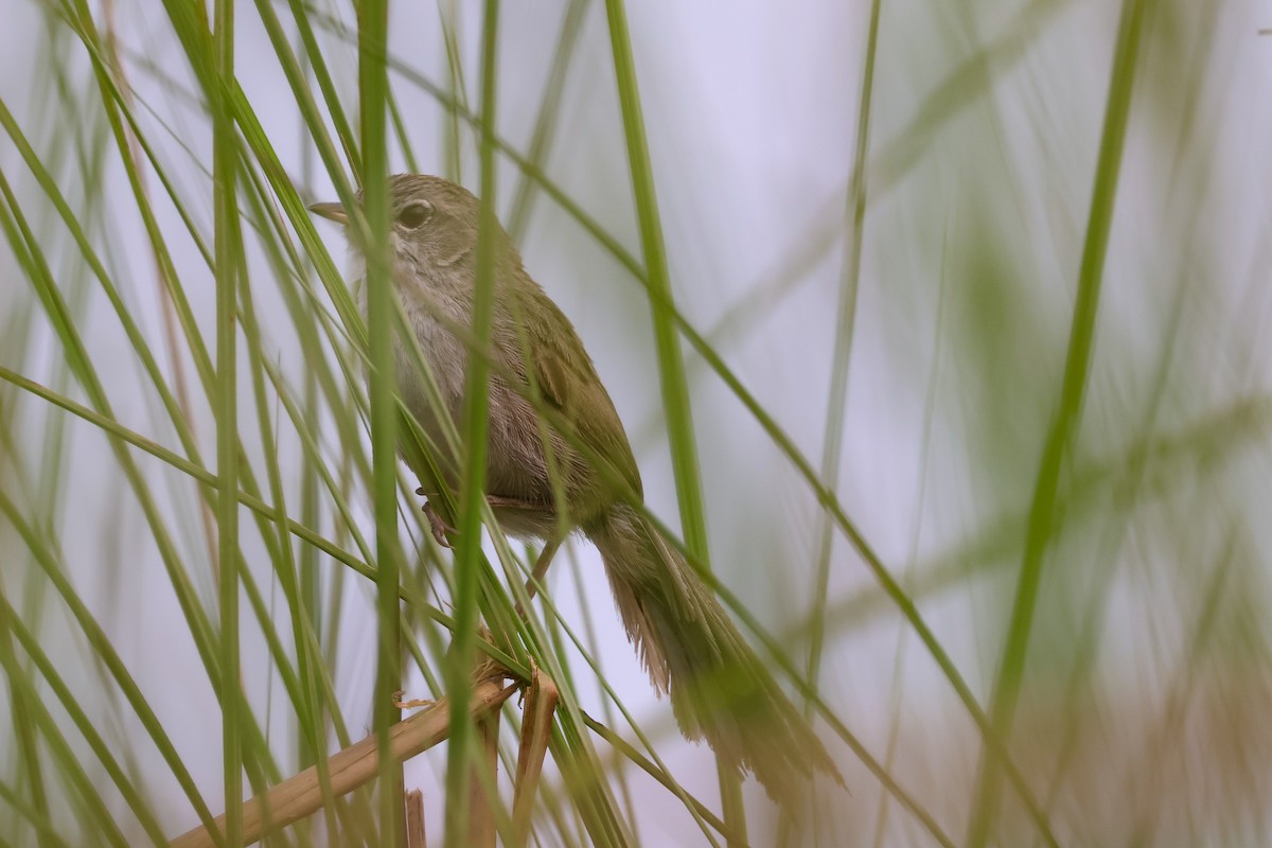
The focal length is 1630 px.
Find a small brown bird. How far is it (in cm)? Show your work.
Position in the image: (575, 479)
Edge pixels: (392, 179), (794, 795)
Apparent size = sqrt((794 - 392)^2 + (795 - 179)^2) = 736 px
Physical size ≈ 14.3 cm
Distance from the camera = focal length * physical size / apparent size = 1630 * 14.3 / 736 = 31.7 cm
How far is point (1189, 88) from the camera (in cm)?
19.4
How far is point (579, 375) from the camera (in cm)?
33.1
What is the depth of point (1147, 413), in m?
0.189
